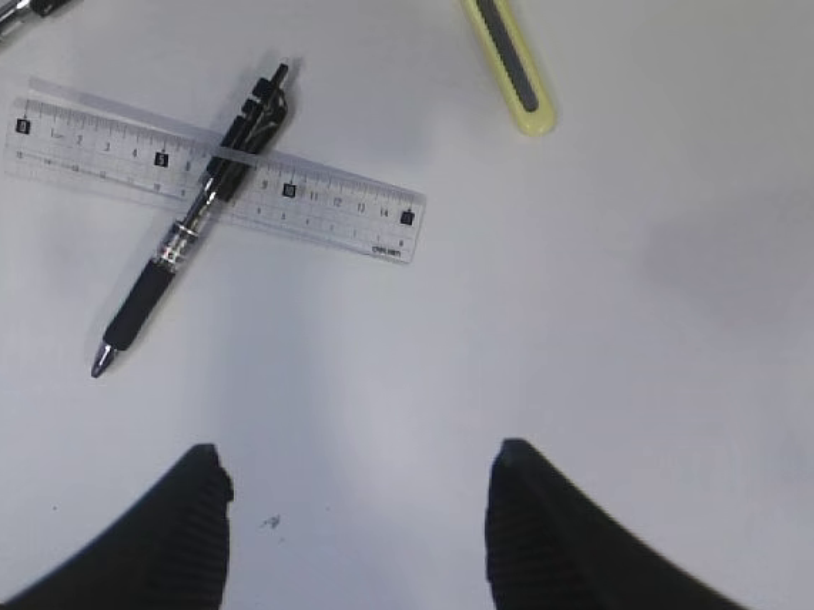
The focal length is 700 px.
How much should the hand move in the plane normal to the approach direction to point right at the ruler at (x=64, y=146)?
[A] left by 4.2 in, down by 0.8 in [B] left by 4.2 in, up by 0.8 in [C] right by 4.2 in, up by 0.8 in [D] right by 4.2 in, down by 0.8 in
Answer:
B
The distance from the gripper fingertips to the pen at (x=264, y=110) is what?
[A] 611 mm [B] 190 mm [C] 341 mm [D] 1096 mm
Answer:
B
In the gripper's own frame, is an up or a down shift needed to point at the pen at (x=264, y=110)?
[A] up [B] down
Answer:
A
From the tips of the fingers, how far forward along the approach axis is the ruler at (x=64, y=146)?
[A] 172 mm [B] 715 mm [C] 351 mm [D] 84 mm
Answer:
A
